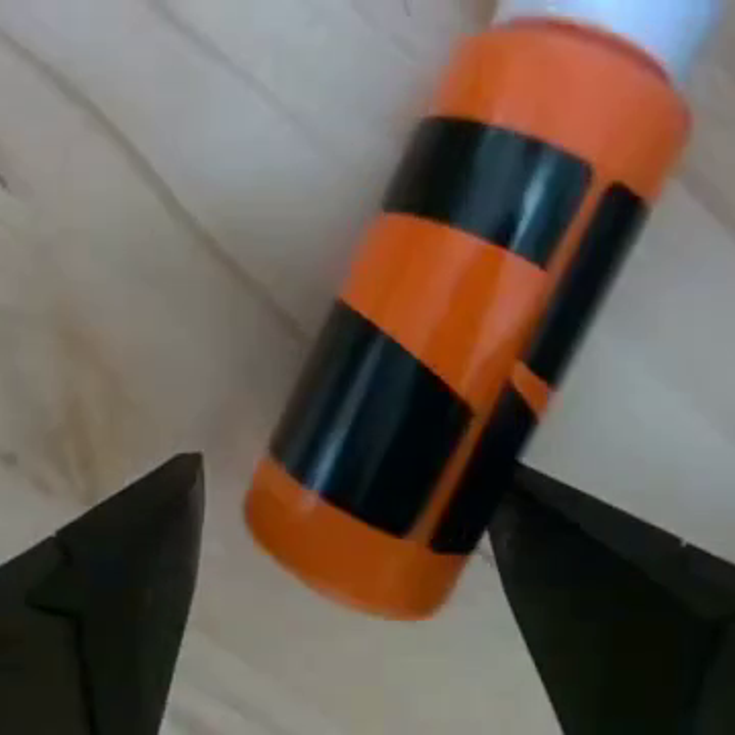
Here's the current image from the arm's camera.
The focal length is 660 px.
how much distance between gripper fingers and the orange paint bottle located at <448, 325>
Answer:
About 4.0 cm straight-line.
